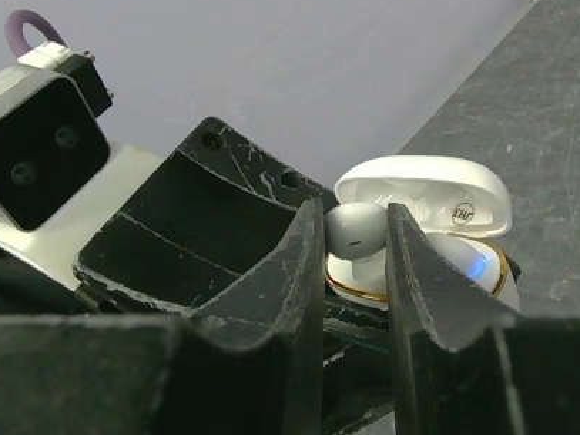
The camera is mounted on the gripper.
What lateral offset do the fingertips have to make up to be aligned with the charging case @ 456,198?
Right: 26 mm.
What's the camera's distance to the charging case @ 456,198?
148 mm.
